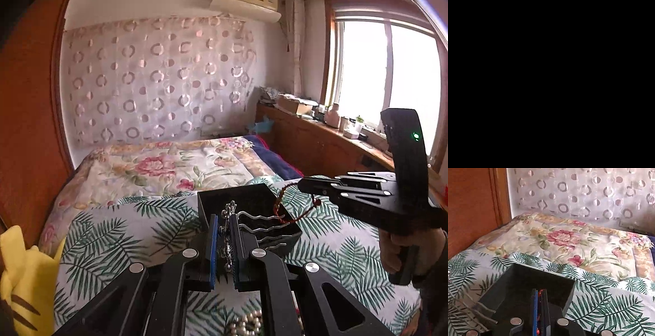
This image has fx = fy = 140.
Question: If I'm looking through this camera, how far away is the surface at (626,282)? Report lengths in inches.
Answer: 24.5 inches.

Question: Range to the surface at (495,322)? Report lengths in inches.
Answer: 6.6 inches.

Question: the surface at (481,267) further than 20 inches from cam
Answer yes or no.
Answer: No.

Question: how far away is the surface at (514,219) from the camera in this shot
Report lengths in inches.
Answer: 54.4 inches.

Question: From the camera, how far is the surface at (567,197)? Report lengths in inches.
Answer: 75.5 inches.

